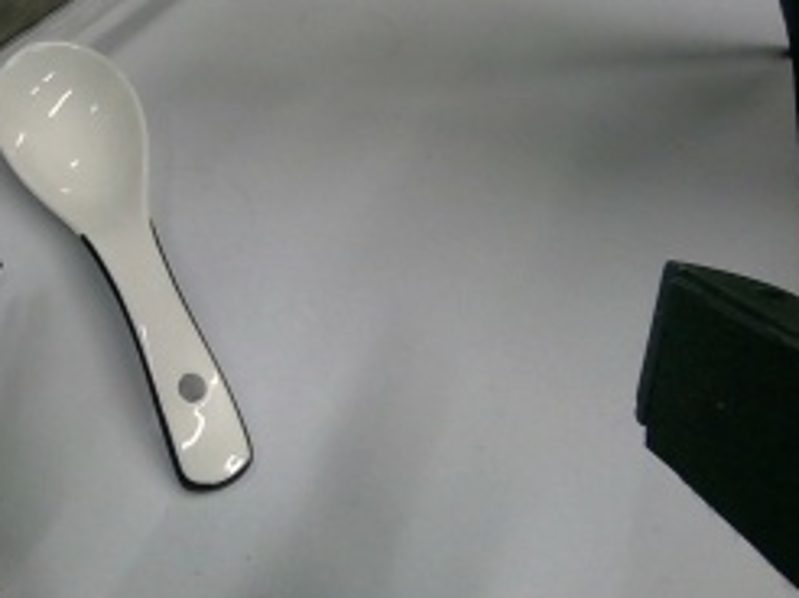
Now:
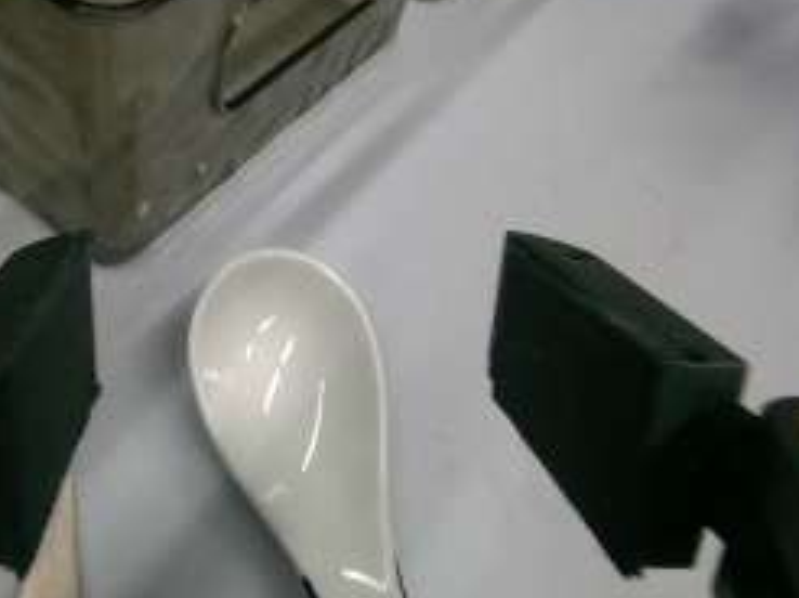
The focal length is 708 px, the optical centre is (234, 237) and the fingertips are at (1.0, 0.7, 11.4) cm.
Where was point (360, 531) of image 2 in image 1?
[125, 203]
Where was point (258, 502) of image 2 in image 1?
[47, 200]
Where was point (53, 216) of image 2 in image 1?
out of view
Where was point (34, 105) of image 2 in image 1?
out of view
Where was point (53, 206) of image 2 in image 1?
out of view
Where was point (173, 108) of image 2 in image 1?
out of view
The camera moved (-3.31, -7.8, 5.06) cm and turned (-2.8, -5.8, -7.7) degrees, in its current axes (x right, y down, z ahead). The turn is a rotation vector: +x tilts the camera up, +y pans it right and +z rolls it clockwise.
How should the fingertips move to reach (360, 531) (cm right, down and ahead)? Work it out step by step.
Match in image 1: (125, 203)
Lens distortion: small
Corrected for the turn = (125, 203) rotated by (2.8, 5.8, 7.7) degrees = (205, 159)
Disparity in y = 159 − 531 = -372 px
Pixels from centre = 159 − 237 = -78 px
Depth = (focal length × move down − pixels from centre × move ahead) / disparity = (708 × (-7.8) − (-78) × 5.06) / (-372) = (-5522.4 − (-394.68)) / (-372) = -5127.72 / (-372) = 13.8 cm
Right of the camera = (x − centre x) × depth / focal length = (360 − 234) × 13.8 / 708 = 2.5 cm
Down from the camera = (y − centre y) × depth / focal length = (531 − 237) × 13.8 / 708 = 5.7 cm
Offset = (right, down, depth) − fingertips = (2.5, 5.7, 13.8) − (1.0, 0.7, 11.4) = (1.5, 5.0, 2.4) cm
Between the fingers? no
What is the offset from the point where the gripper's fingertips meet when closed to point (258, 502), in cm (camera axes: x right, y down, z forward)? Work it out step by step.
Match in image 1: (47, 200)
Lens distortion: small
Corrected for the turn = (47, 200) rotated by (2.8, 5.8, 7.7) degrees = (130, 147)
Disparity in y = 147 − 502 = -355 px
Pixels from centre = 147 − 237 = -90 px
Depth = (focal length × move down − pixels from centre × move ahead) / disparity = (708 × (-7.8) − (-90) × 5.06) / (-355) = (-5522.4 − (-455.4)) / (-355) = -5067 / (-355) = 14.3 cm
Right of the camera = (x − centre x) × depth / focal length = (258 − 234) × 14.3 / 708 = 0.5 cm
Down from the camera = (y − centre y) × depth / focal length = (502 − 237) × 14.3 / 708 = 5.4 cm
Offset = (right, down, depth) − fingertips = (0.5, 5.4, 14.3) − (1.0, 0.7, 11.4) = (-0.5, 4.7, 2.9) cm
Between the fingers? no
